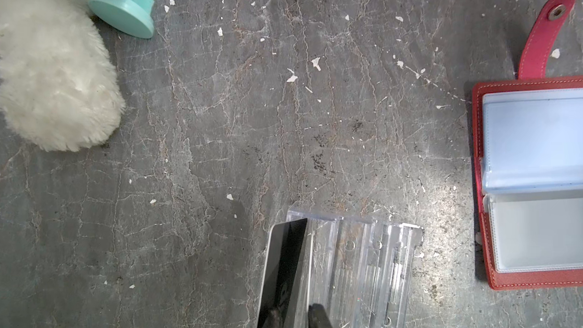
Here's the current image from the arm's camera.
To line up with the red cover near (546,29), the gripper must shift right.
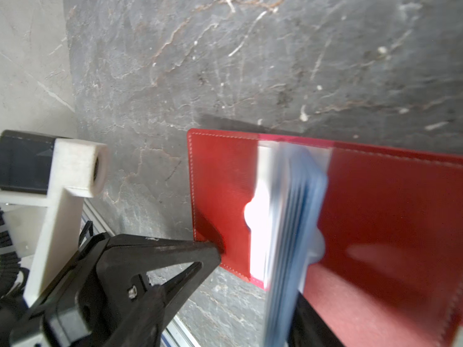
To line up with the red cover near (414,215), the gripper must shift right.
